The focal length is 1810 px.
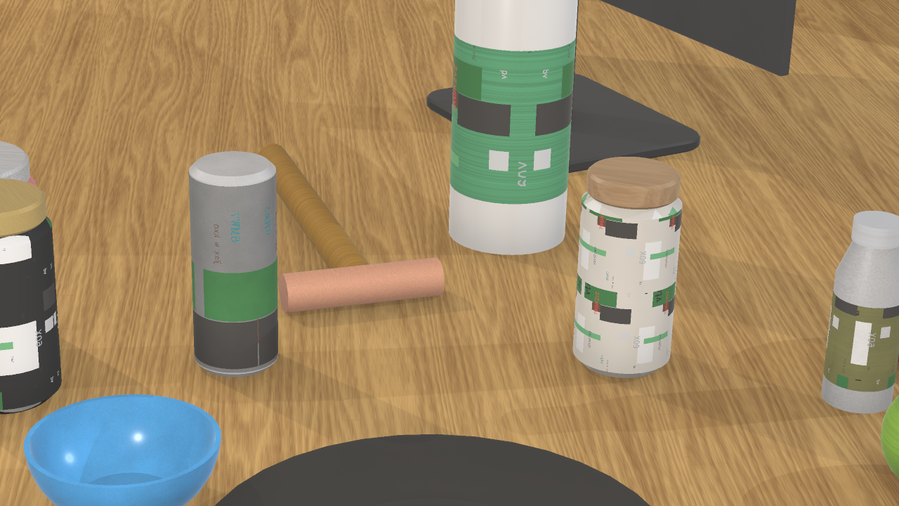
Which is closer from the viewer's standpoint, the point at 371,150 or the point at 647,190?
the point at 647,190

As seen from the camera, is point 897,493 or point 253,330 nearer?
point 897,493

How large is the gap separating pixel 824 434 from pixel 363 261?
343 mm

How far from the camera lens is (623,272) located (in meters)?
1.113

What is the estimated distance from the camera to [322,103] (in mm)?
1644

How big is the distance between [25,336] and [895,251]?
1.699 feet

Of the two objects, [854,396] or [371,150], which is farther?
[371,150]

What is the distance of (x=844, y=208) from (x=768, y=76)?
1.150 ft

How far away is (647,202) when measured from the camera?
1098mm

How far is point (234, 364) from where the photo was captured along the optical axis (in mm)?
1125

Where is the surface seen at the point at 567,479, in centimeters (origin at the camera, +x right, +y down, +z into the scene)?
(6.5, 12.5, 100.0)

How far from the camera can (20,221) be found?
1.037m

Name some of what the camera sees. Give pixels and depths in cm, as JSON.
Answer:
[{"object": "bowl", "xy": [123, 452], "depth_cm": 101.6}, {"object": "jar", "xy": [627, 266], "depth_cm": 111.1}]

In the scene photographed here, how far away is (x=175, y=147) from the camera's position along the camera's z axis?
1.523m

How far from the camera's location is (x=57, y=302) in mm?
1229

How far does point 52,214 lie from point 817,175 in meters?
0.623

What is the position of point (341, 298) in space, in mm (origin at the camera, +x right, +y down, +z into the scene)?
(-73, 31, 1222)

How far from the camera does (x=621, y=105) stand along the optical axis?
5.346 ft
